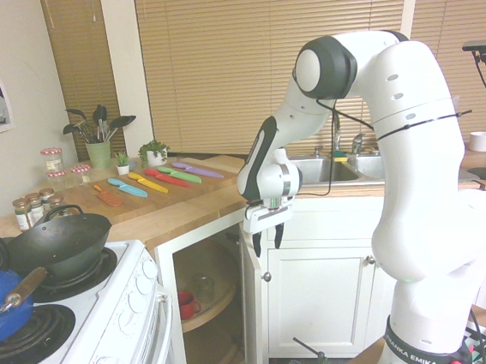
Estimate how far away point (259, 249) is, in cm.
109.2
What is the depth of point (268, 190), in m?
0.907
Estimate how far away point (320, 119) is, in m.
0.738
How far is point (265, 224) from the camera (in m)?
1.064
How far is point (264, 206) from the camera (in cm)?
104.1
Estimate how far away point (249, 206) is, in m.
1.022
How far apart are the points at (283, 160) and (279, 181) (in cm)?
7.6
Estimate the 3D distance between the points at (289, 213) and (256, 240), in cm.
14.7
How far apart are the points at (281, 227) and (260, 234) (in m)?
0.098
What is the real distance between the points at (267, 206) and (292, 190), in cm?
13.8
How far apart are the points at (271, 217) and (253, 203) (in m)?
0.089
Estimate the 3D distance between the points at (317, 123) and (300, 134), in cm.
4.5
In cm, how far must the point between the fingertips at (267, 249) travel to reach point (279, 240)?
5.0
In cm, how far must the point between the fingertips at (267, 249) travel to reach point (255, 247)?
5.6
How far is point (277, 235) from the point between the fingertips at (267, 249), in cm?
5.9
